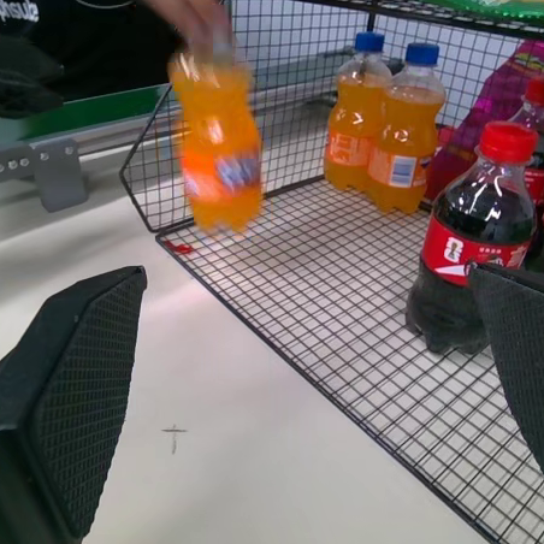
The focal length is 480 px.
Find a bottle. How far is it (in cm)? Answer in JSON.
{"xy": [483, 213], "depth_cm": 27.4}
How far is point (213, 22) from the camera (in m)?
0.286
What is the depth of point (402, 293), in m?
0.383
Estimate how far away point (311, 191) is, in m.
0.516
